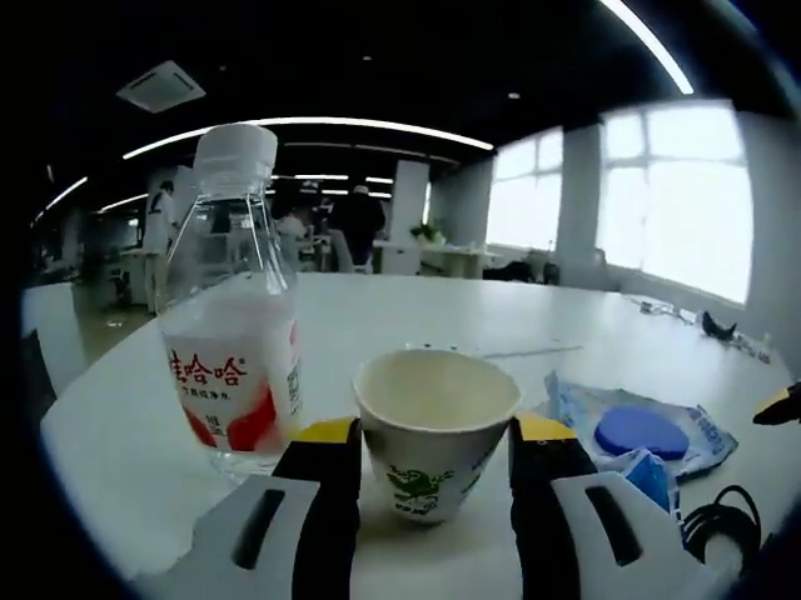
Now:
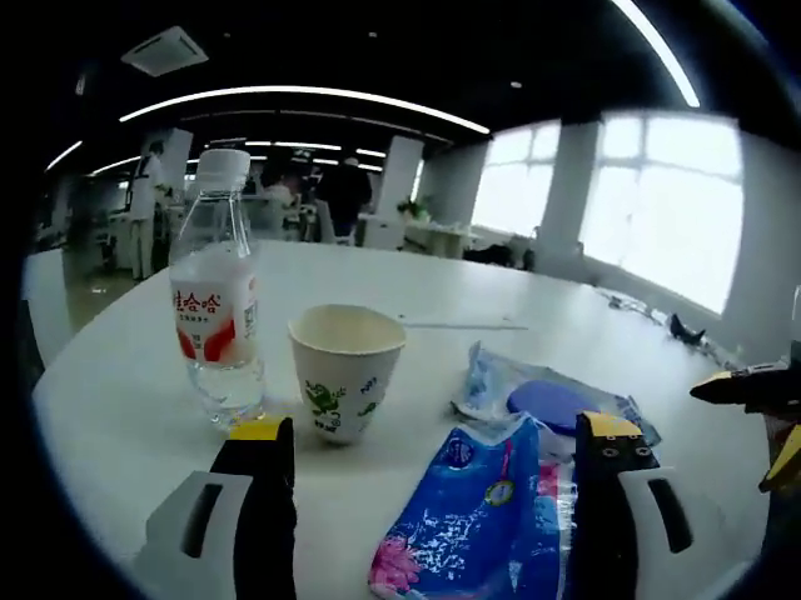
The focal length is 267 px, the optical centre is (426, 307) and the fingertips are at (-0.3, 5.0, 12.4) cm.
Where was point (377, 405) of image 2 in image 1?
[481, 474]
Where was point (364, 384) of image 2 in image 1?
[477, 460]
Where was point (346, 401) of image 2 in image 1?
[449, 483]
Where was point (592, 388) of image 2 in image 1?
[665, 404]
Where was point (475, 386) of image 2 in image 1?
[566, 423]
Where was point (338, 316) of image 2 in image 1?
[412, 367]
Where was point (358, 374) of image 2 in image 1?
[472, 452]
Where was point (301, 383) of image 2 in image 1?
[376, 460]
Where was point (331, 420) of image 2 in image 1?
[423, 504]
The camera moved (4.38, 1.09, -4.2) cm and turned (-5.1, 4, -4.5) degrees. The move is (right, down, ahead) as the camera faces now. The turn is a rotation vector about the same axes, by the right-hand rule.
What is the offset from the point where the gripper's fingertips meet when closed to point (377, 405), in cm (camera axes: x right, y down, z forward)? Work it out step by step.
In image 1: (481, 474)
Lens distortion: too large to triangulate
Depth: about 16.2 cm
Right of the camera: about -3.2 cm
Down from the camera: about 6.4 cm
Offset = (right, down, depth) - fingertips = (-3.2, 6.4, 16.2) - (-0.3, 5.0, 12.4) = (-2.9, 1.4, 3.8) cm
Is that point where the fingertips would close? no
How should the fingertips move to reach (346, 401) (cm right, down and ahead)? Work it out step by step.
In image 1: (449, 483)
Lens distortion: too large to triangulate
Depth: about 14.2 cm
Right of the camera: about -4.7 cm
Down from the camera: about 5.5 cm
Offset = (right, down, depth) - fingertips = (-4.7, 5.5, 14.2) - (-0.3, 5.0, 12.4) = (-4.4, 0.5, 1.8) cm
Is that point where the fingertips would close? no
